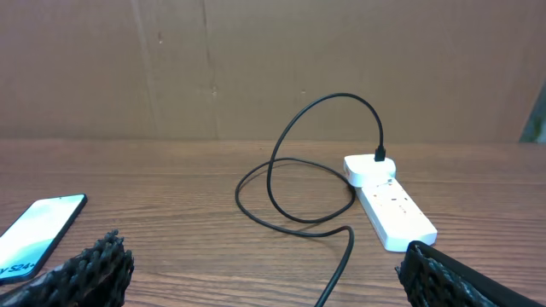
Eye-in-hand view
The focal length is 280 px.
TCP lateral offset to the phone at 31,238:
Left by 30.9 cm
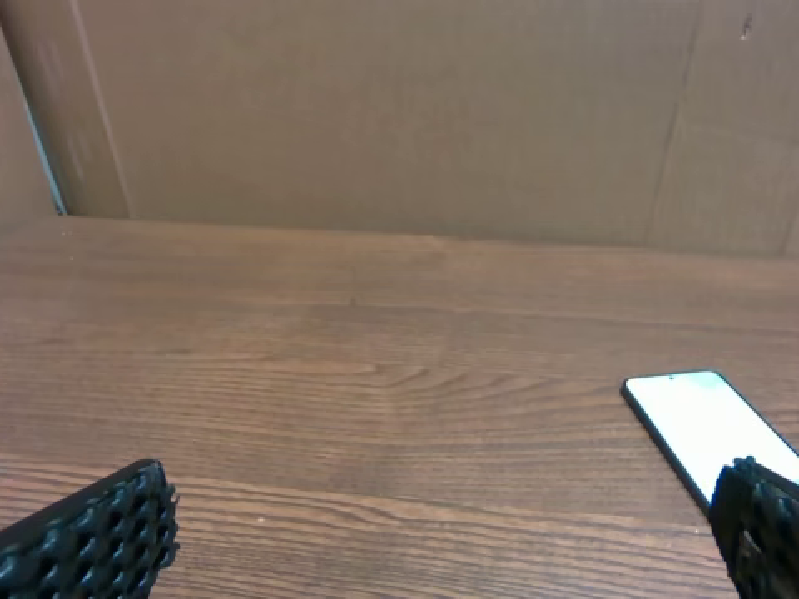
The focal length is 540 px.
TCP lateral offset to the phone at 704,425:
Right by 17.2 cm
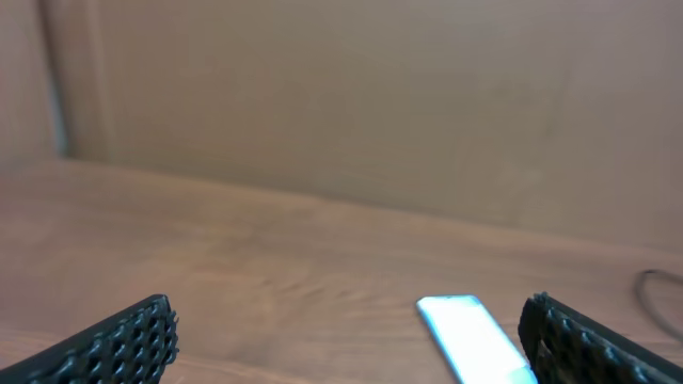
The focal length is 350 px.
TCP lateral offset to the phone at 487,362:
Right by 13.8 cm
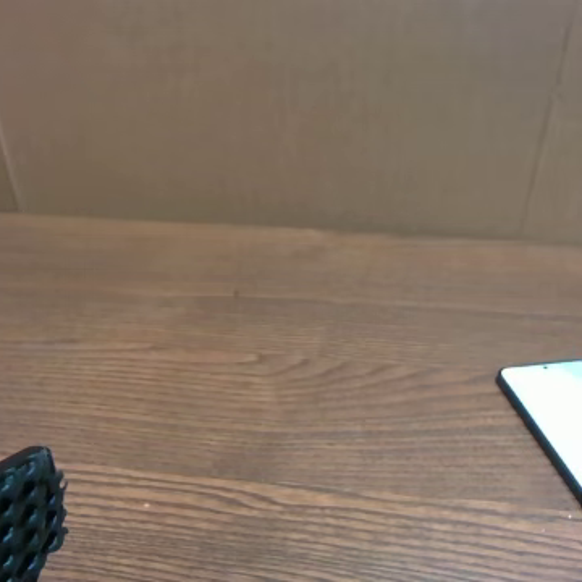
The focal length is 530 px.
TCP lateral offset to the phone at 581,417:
Right by 17.2 cm
